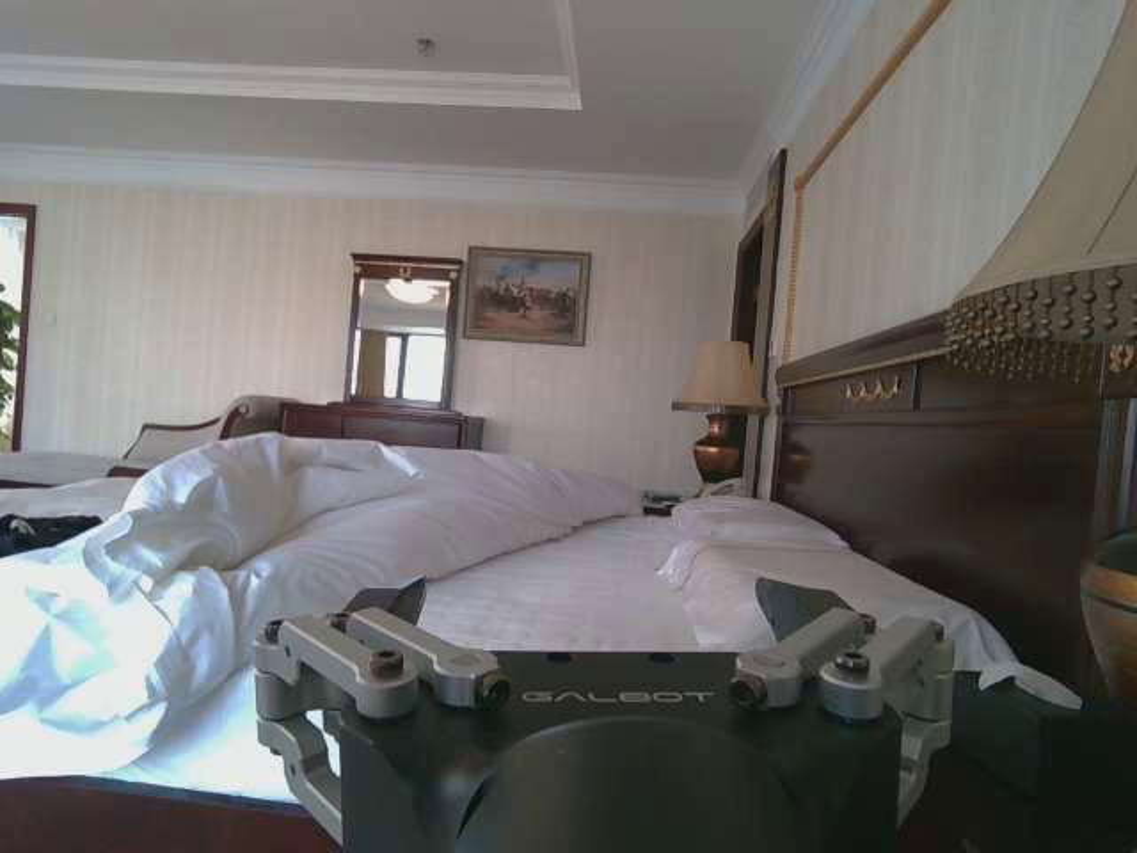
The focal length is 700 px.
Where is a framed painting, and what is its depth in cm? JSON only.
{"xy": [526, 294], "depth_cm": 450.5}
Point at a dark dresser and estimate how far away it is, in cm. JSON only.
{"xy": [393, 425], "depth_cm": 411.6}
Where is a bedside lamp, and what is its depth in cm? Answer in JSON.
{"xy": [720, 390], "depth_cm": 305.0}
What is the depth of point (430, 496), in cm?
147.6
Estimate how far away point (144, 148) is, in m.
4.545
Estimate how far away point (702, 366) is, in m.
3.129
